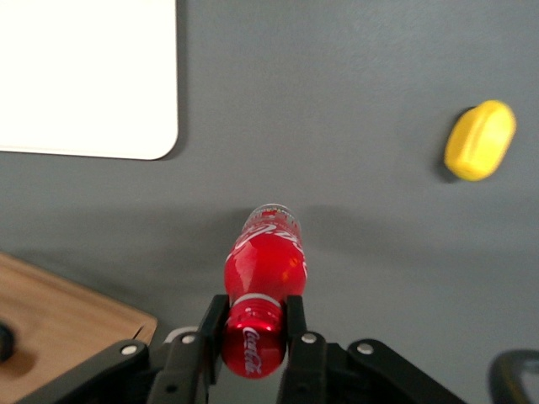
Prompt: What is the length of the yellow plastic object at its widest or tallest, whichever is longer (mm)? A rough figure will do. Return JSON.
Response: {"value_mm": 81}

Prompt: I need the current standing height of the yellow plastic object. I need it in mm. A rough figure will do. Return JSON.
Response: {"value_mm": 47}

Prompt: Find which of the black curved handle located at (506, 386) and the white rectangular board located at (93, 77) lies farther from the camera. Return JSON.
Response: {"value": "black curved handle"}

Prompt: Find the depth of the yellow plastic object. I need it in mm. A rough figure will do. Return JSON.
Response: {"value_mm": 314}

